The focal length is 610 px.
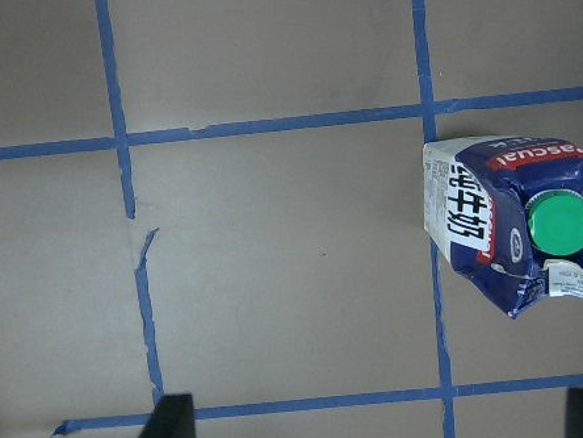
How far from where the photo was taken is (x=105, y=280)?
0.519 meters

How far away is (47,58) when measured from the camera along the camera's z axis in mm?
482

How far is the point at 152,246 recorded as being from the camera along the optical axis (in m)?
0.510

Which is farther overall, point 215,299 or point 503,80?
point 215,299

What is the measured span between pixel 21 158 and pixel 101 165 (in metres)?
0.064

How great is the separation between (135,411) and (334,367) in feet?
0.573

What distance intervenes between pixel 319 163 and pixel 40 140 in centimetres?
22.3

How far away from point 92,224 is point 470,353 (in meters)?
0.330

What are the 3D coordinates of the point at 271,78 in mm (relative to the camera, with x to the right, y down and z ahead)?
(-16, -110, 473)

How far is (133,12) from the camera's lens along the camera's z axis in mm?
469

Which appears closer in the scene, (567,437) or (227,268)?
(567,437)

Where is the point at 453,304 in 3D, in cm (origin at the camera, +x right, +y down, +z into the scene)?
(13.4, 7.1, 50.3)

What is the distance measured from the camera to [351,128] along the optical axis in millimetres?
477

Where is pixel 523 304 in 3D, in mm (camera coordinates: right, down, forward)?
(115, 42, 299)

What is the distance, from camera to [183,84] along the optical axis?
47.9 centimetres

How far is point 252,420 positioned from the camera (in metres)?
0.538

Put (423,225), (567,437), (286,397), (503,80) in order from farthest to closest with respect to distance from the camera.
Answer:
(286,397)
(423,225)
(503,80)
(567,437)

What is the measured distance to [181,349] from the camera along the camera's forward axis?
0.528 metres

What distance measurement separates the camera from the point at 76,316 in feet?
1.732

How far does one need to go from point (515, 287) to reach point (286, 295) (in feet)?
0.798

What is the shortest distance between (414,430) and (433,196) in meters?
0.221

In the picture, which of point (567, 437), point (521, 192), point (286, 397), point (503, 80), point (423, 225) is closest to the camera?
point (567, 437)

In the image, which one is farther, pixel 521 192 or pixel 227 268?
pixel 227 268
